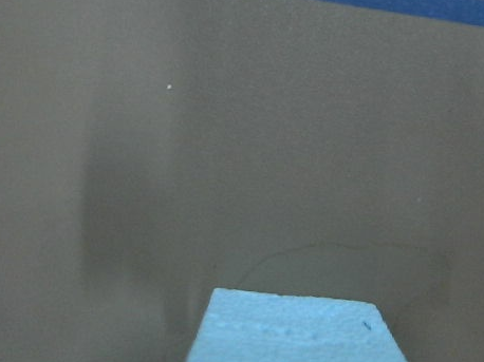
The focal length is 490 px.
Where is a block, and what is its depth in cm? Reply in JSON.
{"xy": [250, 331], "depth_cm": 14.2}
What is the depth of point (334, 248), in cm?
17.9
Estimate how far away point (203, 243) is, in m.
0.178
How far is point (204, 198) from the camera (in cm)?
17.9
